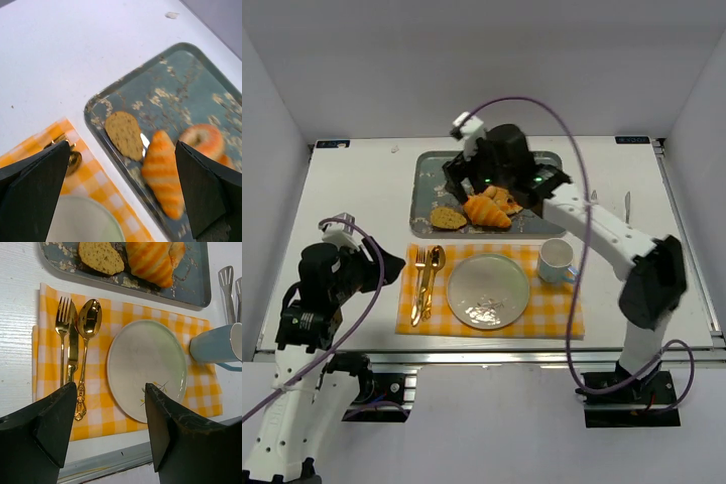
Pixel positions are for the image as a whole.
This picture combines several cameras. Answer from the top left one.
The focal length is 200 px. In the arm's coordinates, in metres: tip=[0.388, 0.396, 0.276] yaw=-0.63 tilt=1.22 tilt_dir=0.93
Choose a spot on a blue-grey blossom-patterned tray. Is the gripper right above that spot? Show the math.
Blue-grey blossom-patterned tray: pixel (196, 86)
Where the gripper would land: (121, 173)
Offset right in the picture ≈ 0.164 m
Offset up in the picture ≈ 0.195 m
Picture right, in the arm's axes = (cos(yaw), sin(yaw)) = (cos(-0.63), sin(-0.63)) = (0.808, -0.589)
Picture up, in the arm's axes = (-sin(yaw), cos(yaw)) = (0.589, 0.808)
Move = offset right × picture right + offset up × picture up = 0.164 × (0.808, -0.589) + 0.195 × (0.589, 0.808) = (0.247, 0.061) m
Goal = tip + move = (0.388, 0.396) + (0.247, 0.061) = (0.635, 0.457) m
Length of the move = √(0.247² + 0.061²) = 0.254 m
Lined up (within 0.02 m)? 0.254 ≥ 0.02, so no
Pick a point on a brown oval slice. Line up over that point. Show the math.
Brown oval slice: pixel (124, 133)
Where the gripper would land: (121, 173)
Offset right in the picture ≈ 0.004 m
Offset up in the picture ≈ 0.074 m
Picture right, in the arm's axes = (cos(yaw), sin(yaw)) = (cos(-0.63), sin(-0.63)) = (0.808, -0.589)
Picture up, in the arm's axes = (-sin(yaw), cos(yaw)) = (0.589, 0.808)
Move = offset right × picture right + offset up × picture up = 0.004 × (0.808, -0.589) + 0.074 × (0.589, 0.808) = (0.047, 0.057) m
Goal = tip + move = (0.388, 0.396) + (0.047, 0.057) = (0.435, 0.453) m
Length of the move = √(0.047² + 0.057²) = 0.074 m
Lined up to begin with (within 0.02 m)? 0.074 ≥ 0.02, so no
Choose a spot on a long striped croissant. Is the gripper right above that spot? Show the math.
Long striped croissant: pixel (163, 176)
Where the gripper would land: (121, 173)
Offset right in the picture ≈ 0.069 m
Offset up in the picture ≈ -0.009 m
Picture right, in the arm's axes = (cos(yaw), sin(yaw)) = (cos(-0.63), sin(-0.63)) = (0.808, -0.589)
Picture up, in the arm's axes = (-sin(yaw), cos(yaw)) = (0.589, 0.808)
Move = offset right × picture right + offset up × picture up = 0.069 × (0.808, -0.589) + (-0.009) × (0.589, 0.808) = (0.050, -0.048) m
Goal = tip + move = (0.388, 0.396) + (0.050, -0.048) = (0.438, 0.348) m
Length of the move = √(0.050² + (-0.048)²) = 0.069 m
Lined up (within 0.02 m)? 0.069 ≥ 0.02, so no
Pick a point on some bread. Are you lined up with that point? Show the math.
Bread: pixel (204, 140)
Where the gripper would land: (121, 173)
Offset right in the picture ≈ 0.148 m
Offset up in the picture ≈ 0.055 m
Picture right, in the arm's axes = (cos(yaw), sin(yaw)) = (cos(-0.63), sin(-0.63)) = (0.808, -0.589)
Picture up, in the arm's axes = (-sin(yaw), cos(yaw)) = (0.589, 0.808)
Move = offset right × picture right + offset up × picture up = 0.148 × (0.808, -0.589) + 0.055 × (0.589, 0.808) = (0.152, -0.043) m
Goal = tip + move = (0.388, 0.396) + (0.152, -0.043) = (0.540, 0.353) m
Length of the move = √(0.152² + (-0.043)²) = 0.158 m
Lined up (within 0.02 m)? 0.158 ≥ 0.02, so no
